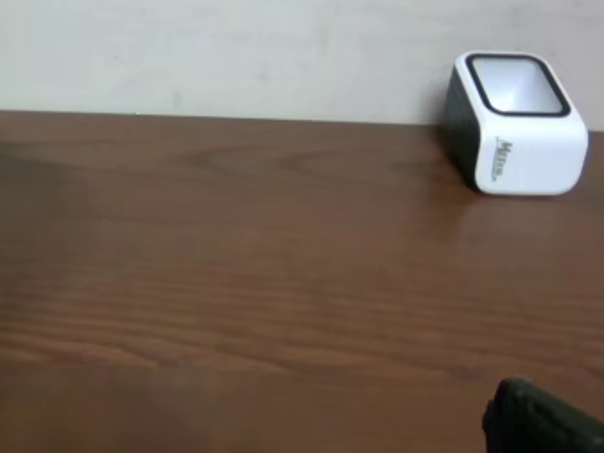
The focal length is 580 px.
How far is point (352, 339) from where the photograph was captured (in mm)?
355

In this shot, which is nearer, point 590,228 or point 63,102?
point 590,228

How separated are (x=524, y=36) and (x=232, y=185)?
32.9cm

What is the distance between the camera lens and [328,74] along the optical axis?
0.596 metres

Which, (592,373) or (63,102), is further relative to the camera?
(63,102)

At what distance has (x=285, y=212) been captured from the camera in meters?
0.465

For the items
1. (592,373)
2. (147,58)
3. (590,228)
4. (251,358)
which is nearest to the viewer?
(251,358)

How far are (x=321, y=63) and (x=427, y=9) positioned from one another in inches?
4.29

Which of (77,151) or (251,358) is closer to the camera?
(251,358)

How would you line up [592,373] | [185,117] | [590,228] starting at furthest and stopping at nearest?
[185,117] → [590,228] → [592,373]

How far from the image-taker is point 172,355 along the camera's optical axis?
0.324m

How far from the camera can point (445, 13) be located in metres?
0.578

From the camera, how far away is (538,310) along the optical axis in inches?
15.63

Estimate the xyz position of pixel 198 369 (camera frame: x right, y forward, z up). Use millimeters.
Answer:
(-58, 318, -79)

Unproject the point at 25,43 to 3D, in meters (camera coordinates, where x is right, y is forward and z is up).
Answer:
(-0.276, 0.540, 0.184)

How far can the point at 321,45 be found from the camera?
580 millimetres

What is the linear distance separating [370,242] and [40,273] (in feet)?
0.773

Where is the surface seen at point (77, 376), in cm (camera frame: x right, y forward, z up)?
(-12.1, 30.2, -8.2)

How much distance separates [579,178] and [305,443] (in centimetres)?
39.7

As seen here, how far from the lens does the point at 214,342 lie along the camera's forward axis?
1.104 feet

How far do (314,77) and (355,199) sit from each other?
6.64 inches

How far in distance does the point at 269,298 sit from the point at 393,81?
0.323m

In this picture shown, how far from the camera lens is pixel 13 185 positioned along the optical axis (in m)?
0.456
